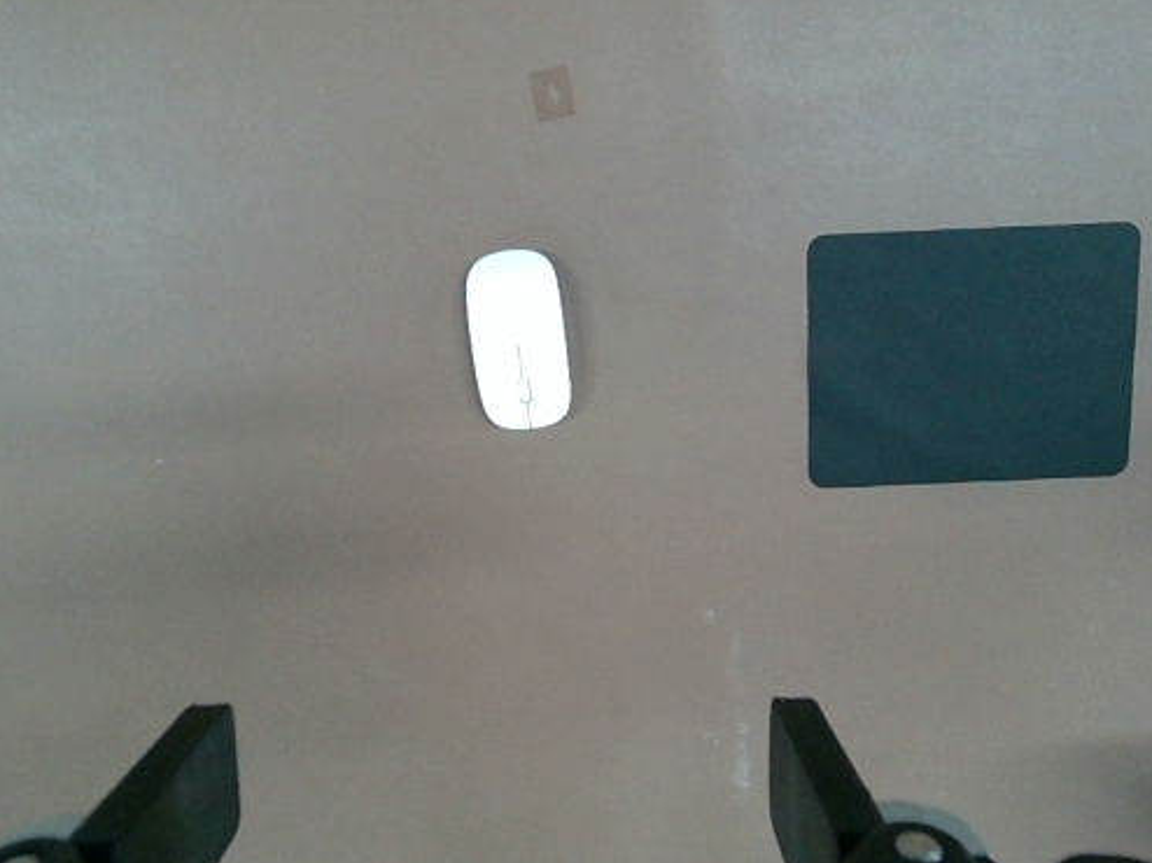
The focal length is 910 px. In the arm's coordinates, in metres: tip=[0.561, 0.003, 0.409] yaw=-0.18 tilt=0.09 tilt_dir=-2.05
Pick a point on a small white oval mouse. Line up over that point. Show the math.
Small white oval mouse: pixel (518, 337)
Spot straight below the gripper: (565, 362)
Error right in the picture ≈ -0.028 m
Error up in the picture ≈ 0.016 m
Picture right, in the arm's axes = (cos(yaw), sin(yaw)) = (cos(-0.18), sin(-0.18)) = (0.984, -0.179)
Picture up, in the arm's axes = (-sin(yaw), cos(yaw)) = (0.179, 0.984)
Move = error right · picture right + error up · picture up = -0.028 · (0.984, -0.179) + 0.016 · (0.179, 0.984) = (-0.025, 0.021) m
Target = tip + move = (0.561, 0.003) + (-0.025, 0.021) = (0.536, 0.024) m
Distance to move = √((-0.025)² + 0.021²) = 0.033 m
Lined up before moving (within 0.02 m)? 0.033 ≥ 0.02, so no
